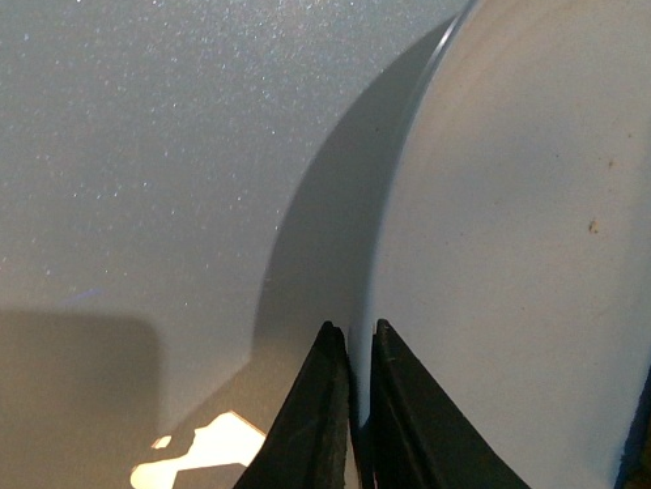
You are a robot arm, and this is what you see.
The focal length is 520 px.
- range the plate at (517, 207) to the spot at (123, 487) (centimetres): 10.6
- depth to the plate at (517, 207) (centimetres): 11.7
- the spot at (123, 487) depth (from camera) (centimetres): 11.3
- the spot at (136, 110) camera distance (centimetres): 10.4
- lens-to-spot at (255, 351) distance (centimetres): 11.6
- lens-to-spot at (191, 126) distance (centimetres): 10.7
